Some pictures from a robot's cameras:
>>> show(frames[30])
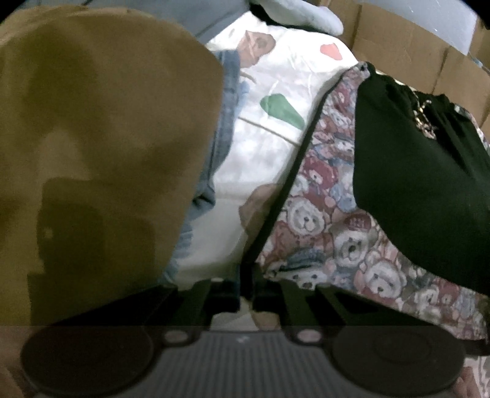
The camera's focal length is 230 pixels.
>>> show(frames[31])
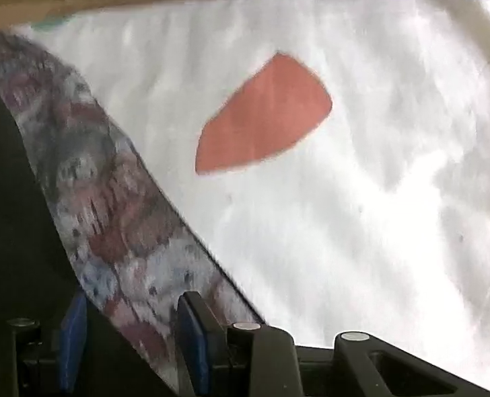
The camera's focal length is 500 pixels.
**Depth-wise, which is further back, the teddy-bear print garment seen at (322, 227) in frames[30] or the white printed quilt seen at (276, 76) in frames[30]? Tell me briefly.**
The white printed quilt, by depth.

